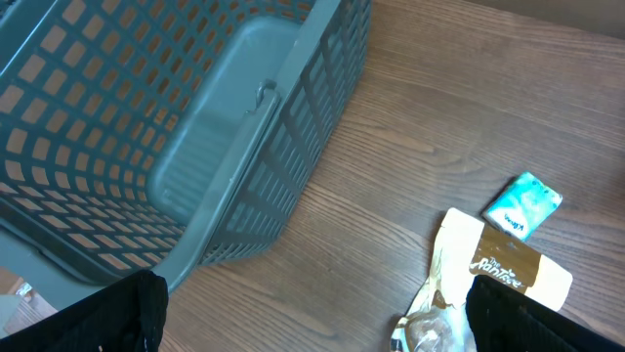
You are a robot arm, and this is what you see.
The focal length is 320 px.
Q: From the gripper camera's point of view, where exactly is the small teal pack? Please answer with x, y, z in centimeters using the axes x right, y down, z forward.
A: 25.8, 2.9, 37.7
